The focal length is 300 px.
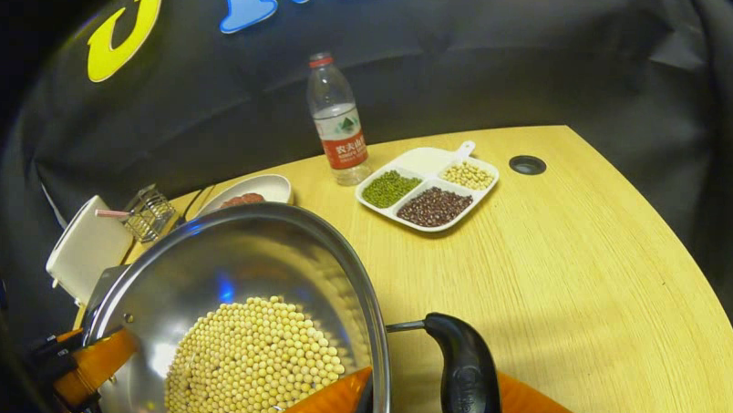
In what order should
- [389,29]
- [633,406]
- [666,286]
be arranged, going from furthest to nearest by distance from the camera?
1. [389,29]
2. [666,286]
3. [633,406]

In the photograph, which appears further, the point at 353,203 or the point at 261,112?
the point at 261,112

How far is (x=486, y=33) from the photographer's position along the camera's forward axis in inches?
14.11

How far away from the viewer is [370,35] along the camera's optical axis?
1.284 ft

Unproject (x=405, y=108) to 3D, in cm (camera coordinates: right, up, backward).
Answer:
(5.9, 19.3, -47.2)

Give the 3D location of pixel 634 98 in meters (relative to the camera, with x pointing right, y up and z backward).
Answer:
(0.458, 0.258, -0.322)

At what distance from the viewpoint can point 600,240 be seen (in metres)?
0.23

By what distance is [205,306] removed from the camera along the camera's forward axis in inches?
8.60

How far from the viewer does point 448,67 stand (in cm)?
41.3

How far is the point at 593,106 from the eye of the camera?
384mm

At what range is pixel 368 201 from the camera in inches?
14.57

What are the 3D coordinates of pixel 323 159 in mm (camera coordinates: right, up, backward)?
(-84, 103, -544)

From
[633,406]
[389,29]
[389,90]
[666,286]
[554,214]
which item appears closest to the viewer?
[633,406]

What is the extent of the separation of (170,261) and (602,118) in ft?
2.20

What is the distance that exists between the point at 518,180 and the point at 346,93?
25.9 cm

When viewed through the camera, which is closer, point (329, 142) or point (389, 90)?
point (329, 142)

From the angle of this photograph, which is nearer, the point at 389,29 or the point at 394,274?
the point at 394,274

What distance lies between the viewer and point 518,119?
455 mm

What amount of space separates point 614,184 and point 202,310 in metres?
0.50

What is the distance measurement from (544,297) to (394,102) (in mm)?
407

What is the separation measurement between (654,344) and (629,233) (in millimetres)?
146

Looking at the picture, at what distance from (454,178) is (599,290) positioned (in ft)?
0.75

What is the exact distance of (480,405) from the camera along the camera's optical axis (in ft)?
0.24
